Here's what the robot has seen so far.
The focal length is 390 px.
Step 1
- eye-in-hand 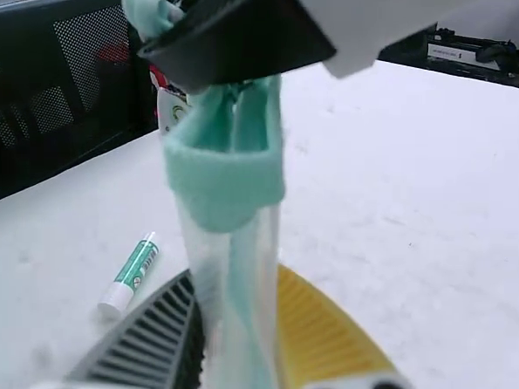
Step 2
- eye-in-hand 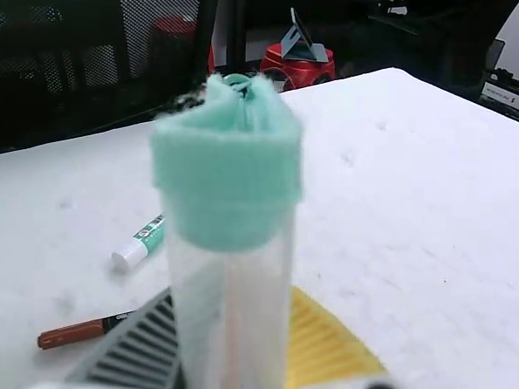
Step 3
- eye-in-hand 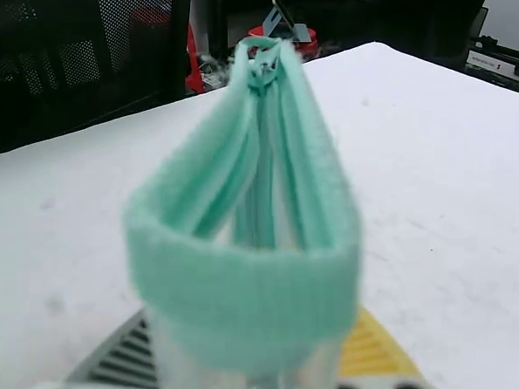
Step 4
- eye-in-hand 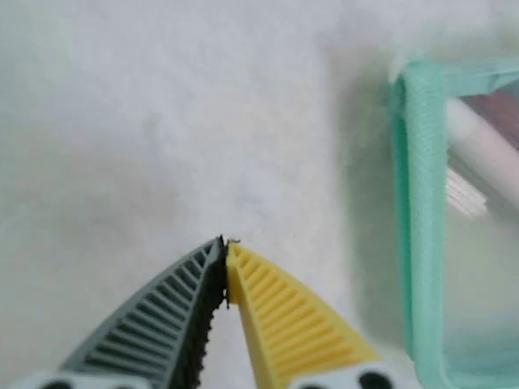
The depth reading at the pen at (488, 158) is 14.6 cm.
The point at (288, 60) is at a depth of 13.7 cm.
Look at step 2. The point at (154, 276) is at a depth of 31.7 cm.
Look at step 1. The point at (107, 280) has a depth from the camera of 33.9 cm.
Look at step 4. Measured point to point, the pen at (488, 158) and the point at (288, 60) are 8.1 cm apart.
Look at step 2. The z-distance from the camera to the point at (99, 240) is 34.6 cm.
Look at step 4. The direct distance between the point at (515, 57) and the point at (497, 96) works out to 1.3 cm.
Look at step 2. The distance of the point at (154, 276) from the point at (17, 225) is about 14.5 cm.
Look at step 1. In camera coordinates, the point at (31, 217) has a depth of 41.7 cm.
